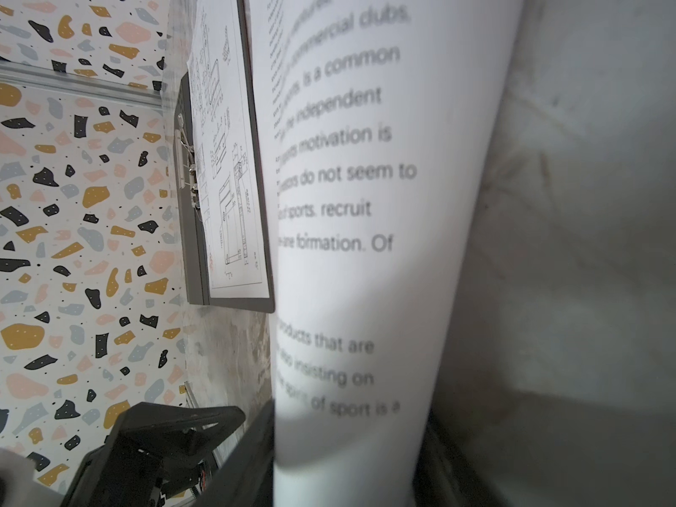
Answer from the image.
Which is the far one, pixel x=499, y=324 or pixel x=227, y=380?

pixel x=227, y=380

In this picture, how far from the camera is pixel x=284, y=315? (Unit: cm) No need to be exact. Spell it out.

seven centimetres

Which is farther out, pixel x=631, y=435 or pixel x=140, y=235?

pixel x=140, y=235

Check whether the distance from the camera to pixel x=13, y=72 is below 200 centimetres.

yes

